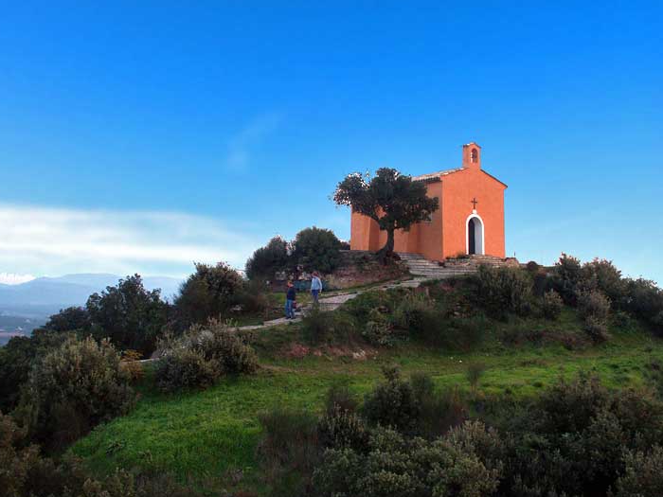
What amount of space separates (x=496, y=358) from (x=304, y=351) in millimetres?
5581

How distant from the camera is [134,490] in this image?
18.7 feet

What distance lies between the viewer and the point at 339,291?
21.4 m

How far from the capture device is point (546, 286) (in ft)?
67.2

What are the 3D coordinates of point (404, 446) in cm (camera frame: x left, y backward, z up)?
(-101, -677, -272)

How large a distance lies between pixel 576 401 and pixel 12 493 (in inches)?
294

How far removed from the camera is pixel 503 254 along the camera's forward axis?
93.2 ft

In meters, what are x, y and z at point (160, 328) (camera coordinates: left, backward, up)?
(5.85, -16.70, -2.76)

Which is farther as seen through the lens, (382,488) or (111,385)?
(111,385)

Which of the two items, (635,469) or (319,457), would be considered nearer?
(635,469)

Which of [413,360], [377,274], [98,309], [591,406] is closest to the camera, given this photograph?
[591,406]

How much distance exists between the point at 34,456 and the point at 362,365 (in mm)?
8512

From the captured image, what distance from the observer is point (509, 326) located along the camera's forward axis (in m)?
16.2

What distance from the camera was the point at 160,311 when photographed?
17.5 m

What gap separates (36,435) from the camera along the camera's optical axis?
8.52m

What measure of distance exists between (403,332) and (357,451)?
809 cm

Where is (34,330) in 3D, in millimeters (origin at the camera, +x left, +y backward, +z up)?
(9901, -16206, -2751)

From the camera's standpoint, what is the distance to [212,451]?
7787mm

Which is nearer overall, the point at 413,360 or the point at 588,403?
the point at 588,403

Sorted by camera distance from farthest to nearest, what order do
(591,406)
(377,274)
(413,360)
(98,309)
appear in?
1. (377,274)
2. (98,309)
3. (413,360)
4. (591,406)

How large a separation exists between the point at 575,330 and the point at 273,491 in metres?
13.1

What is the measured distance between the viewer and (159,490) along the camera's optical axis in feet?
21.1

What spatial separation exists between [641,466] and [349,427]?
388 cm
